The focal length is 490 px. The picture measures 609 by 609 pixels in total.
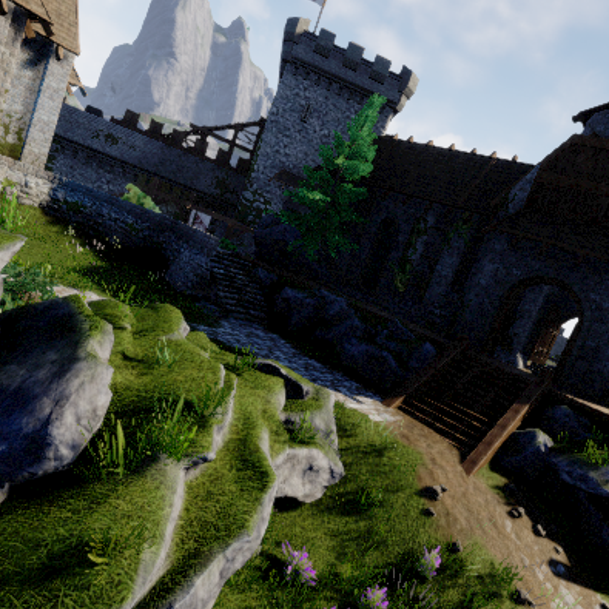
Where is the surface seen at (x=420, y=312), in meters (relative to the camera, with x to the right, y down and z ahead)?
(5.80, 0.42, 24.21)

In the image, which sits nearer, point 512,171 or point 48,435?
point 48,435

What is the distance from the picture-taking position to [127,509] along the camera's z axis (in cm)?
618

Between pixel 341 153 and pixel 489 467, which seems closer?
pixel 489 467

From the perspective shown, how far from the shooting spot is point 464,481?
11.8 meters

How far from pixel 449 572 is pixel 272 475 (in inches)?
181

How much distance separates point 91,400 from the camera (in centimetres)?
666

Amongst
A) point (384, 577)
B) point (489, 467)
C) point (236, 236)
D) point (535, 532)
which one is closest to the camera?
point (384, 577)

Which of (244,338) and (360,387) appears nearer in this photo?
(360,387)

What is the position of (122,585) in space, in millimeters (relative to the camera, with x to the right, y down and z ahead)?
(-2031, 3164, 5510)

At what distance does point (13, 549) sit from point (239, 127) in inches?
1764

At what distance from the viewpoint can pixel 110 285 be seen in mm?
15951

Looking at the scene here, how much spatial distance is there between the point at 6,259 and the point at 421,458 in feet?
31.7

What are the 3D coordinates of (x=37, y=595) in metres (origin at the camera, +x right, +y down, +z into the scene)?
(-2.82, 3.11, 5.26)

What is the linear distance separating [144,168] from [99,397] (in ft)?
134

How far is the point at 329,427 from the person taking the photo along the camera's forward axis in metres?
11.2

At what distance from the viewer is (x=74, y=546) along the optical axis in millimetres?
5677

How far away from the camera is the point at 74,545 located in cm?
569

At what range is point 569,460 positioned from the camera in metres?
12.8

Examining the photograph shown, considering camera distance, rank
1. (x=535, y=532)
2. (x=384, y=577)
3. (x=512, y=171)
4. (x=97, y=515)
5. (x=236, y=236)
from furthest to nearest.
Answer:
(x=236, y=236), (x=512, y=171), (x=535, y=532), (x=384, y=577), (x=97, y=515)

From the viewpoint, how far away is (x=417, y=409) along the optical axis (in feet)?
49.6

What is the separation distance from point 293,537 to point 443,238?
1806 centimetres

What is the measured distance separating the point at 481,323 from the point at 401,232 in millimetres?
7919
